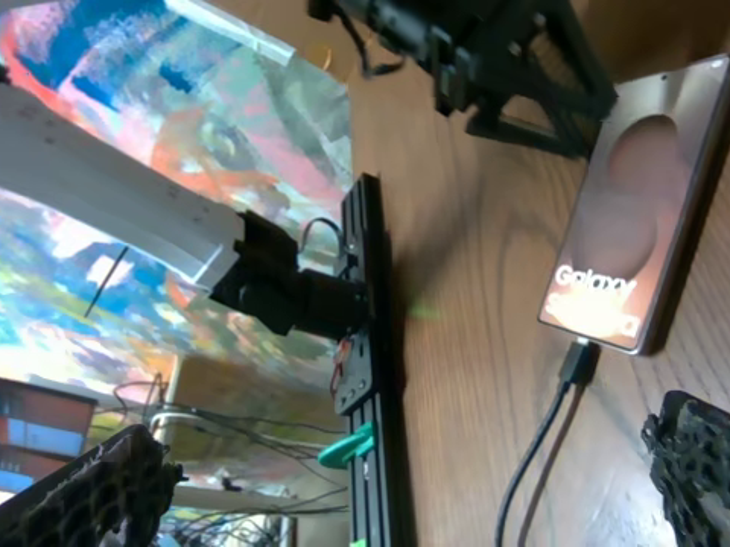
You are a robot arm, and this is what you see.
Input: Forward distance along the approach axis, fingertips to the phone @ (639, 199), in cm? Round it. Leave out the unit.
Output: 20
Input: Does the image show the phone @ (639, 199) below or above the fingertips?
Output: above
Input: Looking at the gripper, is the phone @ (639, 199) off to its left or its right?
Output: right
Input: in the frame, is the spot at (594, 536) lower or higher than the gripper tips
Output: lower
